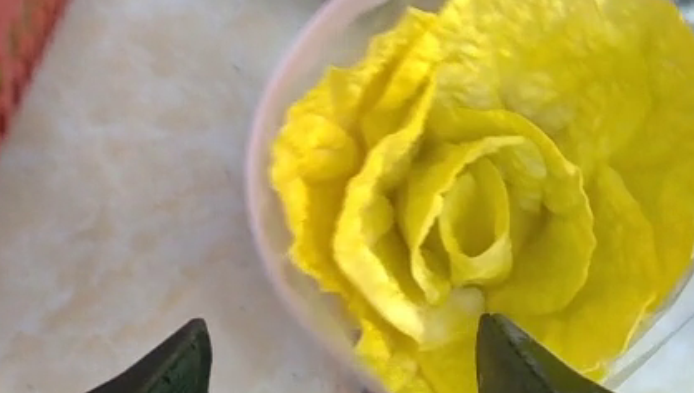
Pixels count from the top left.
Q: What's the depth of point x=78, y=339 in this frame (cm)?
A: 37.5 cm
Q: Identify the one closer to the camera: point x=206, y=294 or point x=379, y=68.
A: point x=379, y=68
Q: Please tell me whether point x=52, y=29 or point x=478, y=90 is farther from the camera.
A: point x=52, y=29
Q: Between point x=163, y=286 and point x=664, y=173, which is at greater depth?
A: point x=163, y=286
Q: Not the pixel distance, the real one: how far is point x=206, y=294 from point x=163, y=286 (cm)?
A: 2.4 cm
